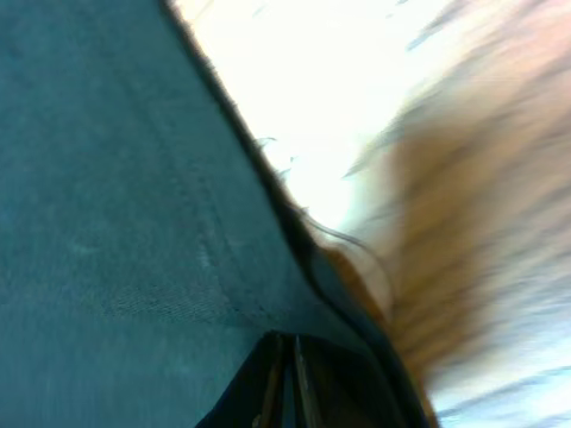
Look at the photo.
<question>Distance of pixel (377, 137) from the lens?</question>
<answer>Roughly 0.084m.</answer>
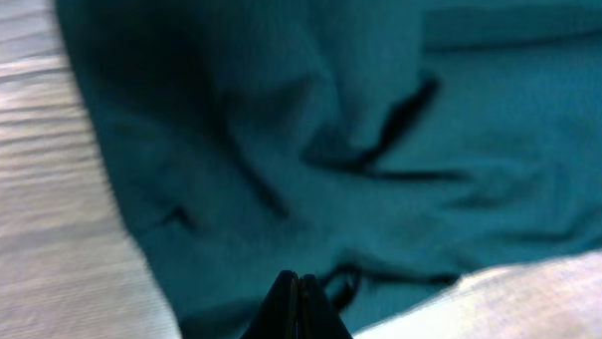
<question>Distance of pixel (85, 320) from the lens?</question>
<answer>Roughly 0.177m.</answer>
